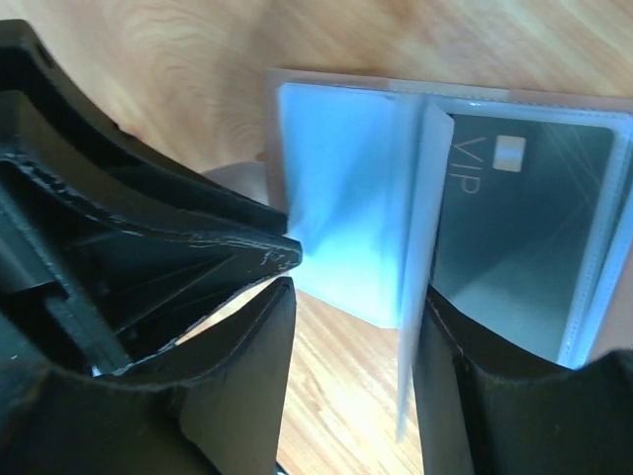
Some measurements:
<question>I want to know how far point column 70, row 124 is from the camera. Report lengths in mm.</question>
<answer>approx. 131 millimetres</answer>
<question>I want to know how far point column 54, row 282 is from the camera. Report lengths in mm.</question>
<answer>approx. 123 millimetres</answer>
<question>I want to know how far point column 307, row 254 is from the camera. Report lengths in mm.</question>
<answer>approx. 205 millimetres</answer>
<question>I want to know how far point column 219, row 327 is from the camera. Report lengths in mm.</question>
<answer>approx. 100 millimetres</answer>
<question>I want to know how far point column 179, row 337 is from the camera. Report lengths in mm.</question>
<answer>approx. 169 millimetres</answer>
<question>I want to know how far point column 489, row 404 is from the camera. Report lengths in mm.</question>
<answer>approx. 57 millimetres</answer>
